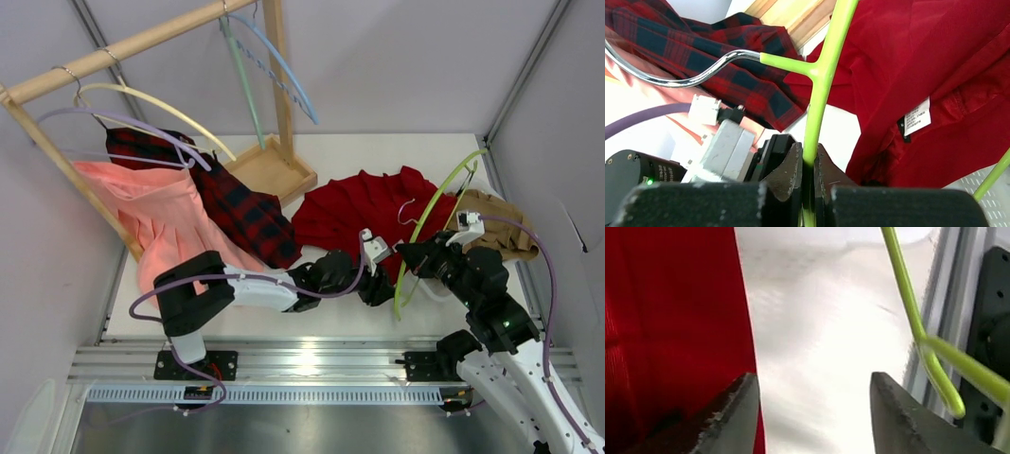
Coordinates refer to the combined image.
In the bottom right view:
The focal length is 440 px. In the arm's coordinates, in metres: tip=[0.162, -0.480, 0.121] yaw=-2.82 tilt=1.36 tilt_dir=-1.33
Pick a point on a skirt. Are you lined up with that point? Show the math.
Skirt: pixel (625, 252)
Spot straight below the gripper: (743, 442)
Gap right in the picture ≈ -0.066 m
Gap up in the picture ≈ 0.044 m
Picture right, in the arm's axes = (cos(yaw), sin(yaw)) = (cos(-2.82), sin(-2.82)) = (-0.949, -0.316)
Picture up, in the arm's axes = (-sin(yaw), cos(yaw)) = (0.316, -0.949)
Move = gap right × picture right + gap up × picture up = -0.066 × (-0.949, -0.316) + 0.044 × (0.316, -0.949) = (0.077, -0.021) m
Goal = tip + move = (0.162, -0.480) + (0.077, -0.021) = (0.239, -0.501) m
Distance to move = √(0.077² + (-0.021)²) = 0.080 m
Lined up (within 0.02 m)? 0.080 ≥ 0.02, so no
